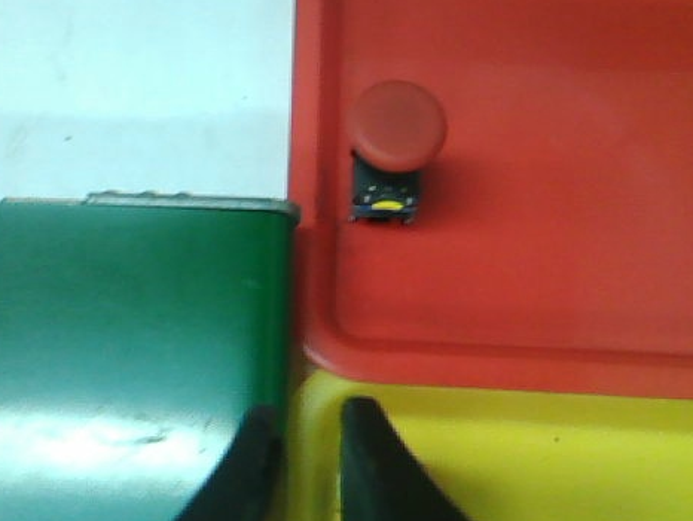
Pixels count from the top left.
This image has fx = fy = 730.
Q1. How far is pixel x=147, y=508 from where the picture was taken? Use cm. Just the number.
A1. 24.8

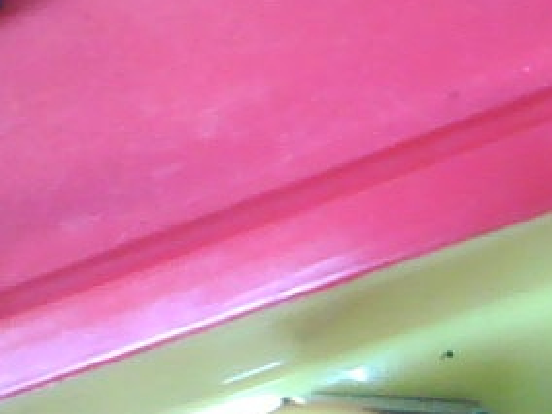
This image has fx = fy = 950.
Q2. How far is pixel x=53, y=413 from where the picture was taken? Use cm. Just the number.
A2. 18.0

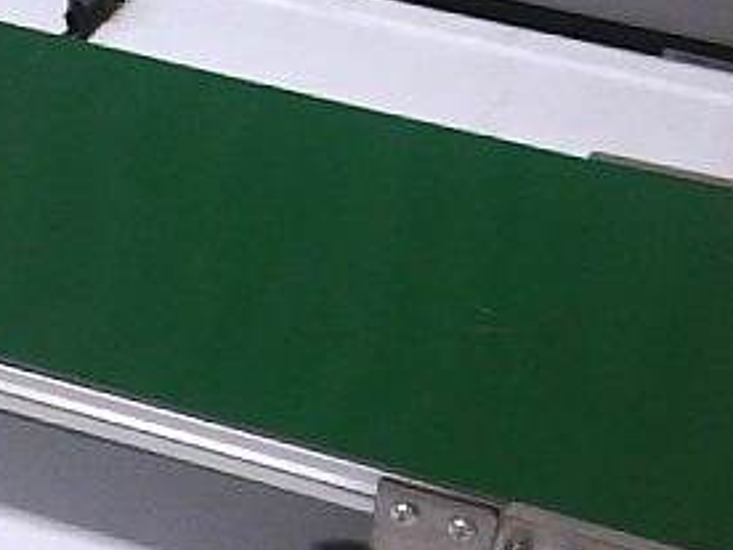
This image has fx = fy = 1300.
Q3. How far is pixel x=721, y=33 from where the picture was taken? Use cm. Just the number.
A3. 61.0

